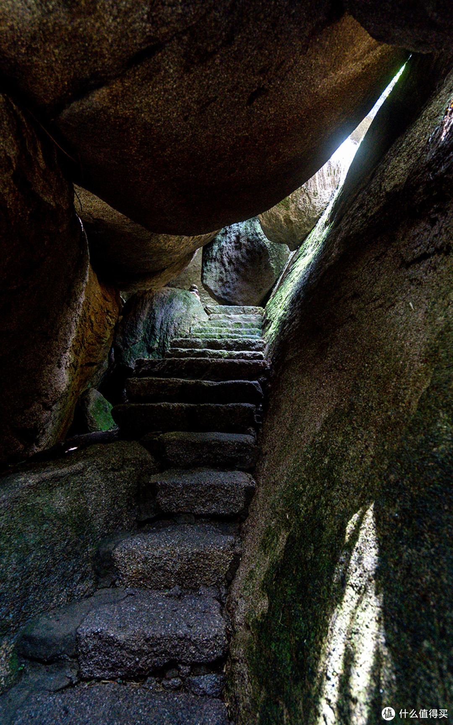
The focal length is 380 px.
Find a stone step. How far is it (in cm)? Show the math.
Location: (149, 634)
Opposite edges: (77, 646), (225, 623)
Apparent size = √((225 - 77)² + (646 - 623)²) = 150 px
Actual size ≈ 65.0 cm
Distance from the camera = focal length × actual size / apparent size = 380 × 65.0 / 150 = 164.7 cm
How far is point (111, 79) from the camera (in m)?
1.457
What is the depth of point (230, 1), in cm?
134.6
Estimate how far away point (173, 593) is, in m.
1.858
